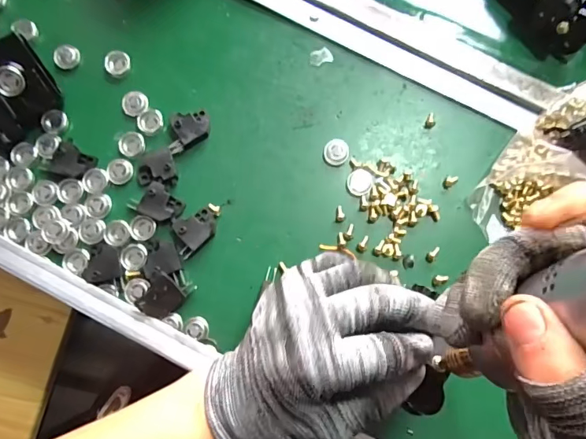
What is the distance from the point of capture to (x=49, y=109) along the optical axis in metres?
0.33

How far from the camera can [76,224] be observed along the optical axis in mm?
318

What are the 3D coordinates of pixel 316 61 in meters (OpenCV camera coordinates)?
(0.018, -0.123, 0.352)

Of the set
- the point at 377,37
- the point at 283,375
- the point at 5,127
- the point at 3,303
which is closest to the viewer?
the point at 283,375

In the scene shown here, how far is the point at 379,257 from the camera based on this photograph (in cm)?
32.2

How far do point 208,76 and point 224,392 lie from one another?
229 millimetres

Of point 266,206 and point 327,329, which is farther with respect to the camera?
point 266,206

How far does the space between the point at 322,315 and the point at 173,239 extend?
0.460ft

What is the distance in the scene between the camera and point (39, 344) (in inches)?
20.45

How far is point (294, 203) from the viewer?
0.33 m

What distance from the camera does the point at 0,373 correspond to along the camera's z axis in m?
0.52

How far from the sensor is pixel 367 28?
355 mm

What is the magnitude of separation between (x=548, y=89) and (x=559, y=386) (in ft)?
0.94

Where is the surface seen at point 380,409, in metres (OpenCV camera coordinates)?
(0.045, 0.098, 0.233)

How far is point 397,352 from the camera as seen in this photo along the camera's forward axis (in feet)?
0.69

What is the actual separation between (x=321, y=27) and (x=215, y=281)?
0.697 feet

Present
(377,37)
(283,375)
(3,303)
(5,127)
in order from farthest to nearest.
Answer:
(3,303) > (377,37) > (5,127) > (283,375)

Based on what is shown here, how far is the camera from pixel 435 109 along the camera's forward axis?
0.34 meters

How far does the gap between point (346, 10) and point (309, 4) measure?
0.095ft

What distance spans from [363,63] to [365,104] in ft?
0.11

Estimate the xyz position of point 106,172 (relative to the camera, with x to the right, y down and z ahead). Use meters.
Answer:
(-0.135, -0.034, 0.329)

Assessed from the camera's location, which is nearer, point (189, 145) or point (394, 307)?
point (394, 307)

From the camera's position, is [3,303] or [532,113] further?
[3,303]
